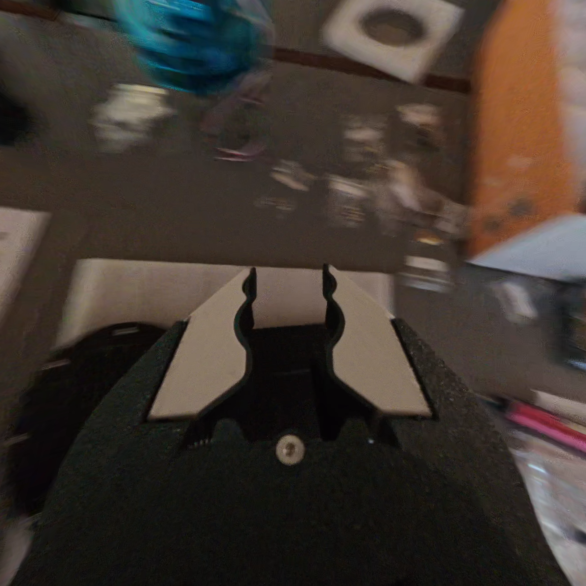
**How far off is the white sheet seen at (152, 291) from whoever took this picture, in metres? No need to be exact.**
0.22 metres or so.

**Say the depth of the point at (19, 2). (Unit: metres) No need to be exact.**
That's 0.31 metres.

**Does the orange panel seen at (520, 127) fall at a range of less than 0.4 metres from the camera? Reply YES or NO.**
YES

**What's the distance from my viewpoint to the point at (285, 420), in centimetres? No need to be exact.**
19 centimetres or so.

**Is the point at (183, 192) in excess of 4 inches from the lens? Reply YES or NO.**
YES

